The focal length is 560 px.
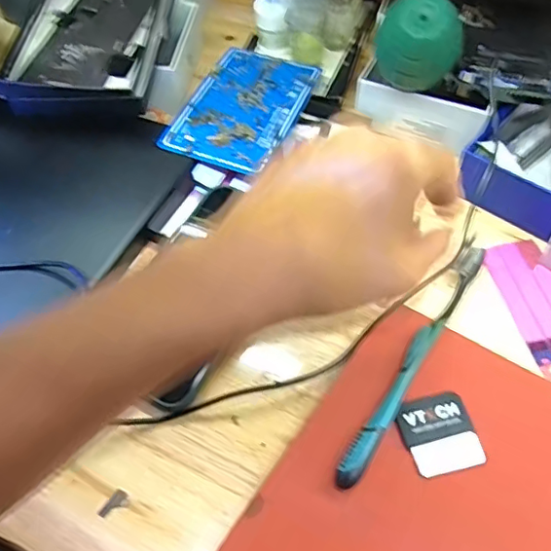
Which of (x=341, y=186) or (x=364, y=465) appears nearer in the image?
(x=341, y=186)

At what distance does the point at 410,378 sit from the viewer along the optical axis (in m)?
0.326

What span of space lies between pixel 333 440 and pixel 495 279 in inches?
6.30

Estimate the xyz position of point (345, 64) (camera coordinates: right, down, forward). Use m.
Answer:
(0.063, -0.191, 0.509)

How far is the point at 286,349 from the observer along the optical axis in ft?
1.159

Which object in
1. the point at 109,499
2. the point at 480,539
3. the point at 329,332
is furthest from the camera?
the point at 329,332

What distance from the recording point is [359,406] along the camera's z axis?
0.324 m

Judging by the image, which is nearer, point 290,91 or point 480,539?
point 480,539

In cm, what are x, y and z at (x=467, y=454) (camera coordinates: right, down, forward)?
(10.5, 9.7, 30.6)

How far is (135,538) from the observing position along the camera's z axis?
0.981 feet

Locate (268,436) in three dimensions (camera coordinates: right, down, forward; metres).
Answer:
(-0.004, 0.093, 0.326)

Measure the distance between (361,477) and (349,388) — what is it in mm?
52

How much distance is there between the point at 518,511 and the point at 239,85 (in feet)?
1.210

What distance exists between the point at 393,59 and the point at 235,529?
1.026ft

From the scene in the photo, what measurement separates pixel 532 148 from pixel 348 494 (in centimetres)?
30.1

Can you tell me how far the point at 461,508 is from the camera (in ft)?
0.948

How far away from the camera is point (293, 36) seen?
49.9cm

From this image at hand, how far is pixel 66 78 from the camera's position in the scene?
426 mm

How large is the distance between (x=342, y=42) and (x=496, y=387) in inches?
13.79

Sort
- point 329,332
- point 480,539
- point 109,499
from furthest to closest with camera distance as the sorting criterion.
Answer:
1. point 329,332
2. point 109,499
3. point 480,539

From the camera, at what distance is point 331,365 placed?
0.347m

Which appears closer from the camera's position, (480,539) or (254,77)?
(480,539)

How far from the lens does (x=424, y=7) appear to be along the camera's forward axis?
367mm
